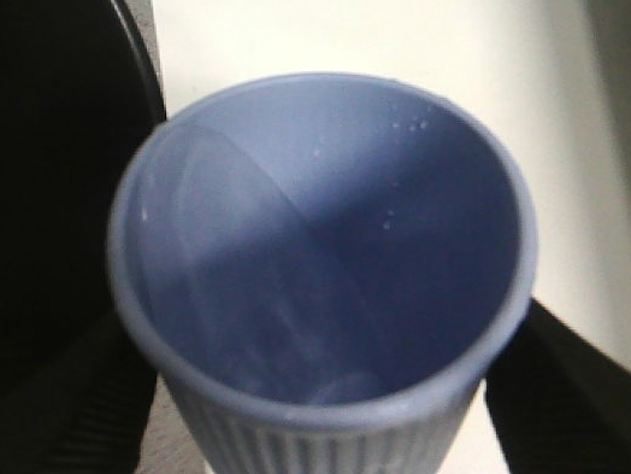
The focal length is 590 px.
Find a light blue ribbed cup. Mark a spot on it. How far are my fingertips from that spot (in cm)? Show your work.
Where the fingertips would meet: at (328, 332), depth ≈ 11.7 cm
Light blue ribbed cup: at (320, 258), depth ≈ 16.8 cm
Ahead = object depth − fingertip depth = 16.8 − 11.7 = 5.1 cm
Right of the fingertips ≈ -0.2 cm
Down from the fingertips ≈ -0.7 cm
Distance = √(ahead² + right² + down²) = √(5.1² + (-0.2)² + (-0.7)²) = 5.2 cm
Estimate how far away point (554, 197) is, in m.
0.32
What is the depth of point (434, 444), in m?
0.10
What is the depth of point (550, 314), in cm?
9.8
